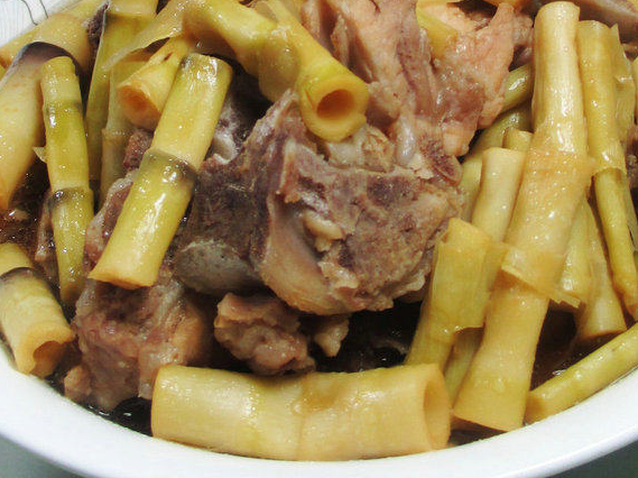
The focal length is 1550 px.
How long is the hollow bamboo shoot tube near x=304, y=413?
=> approximately 6.0cm
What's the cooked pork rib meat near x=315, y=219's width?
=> approximately 5.1cm
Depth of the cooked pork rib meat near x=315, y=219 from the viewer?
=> approximately 31.8cm
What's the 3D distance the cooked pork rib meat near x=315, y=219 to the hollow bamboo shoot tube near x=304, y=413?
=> approximately 4.0cm
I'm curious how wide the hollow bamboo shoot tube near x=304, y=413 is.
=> approximately 1.7cm
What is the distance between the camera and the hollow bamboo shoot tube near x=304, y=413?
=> approximately 31.8cm
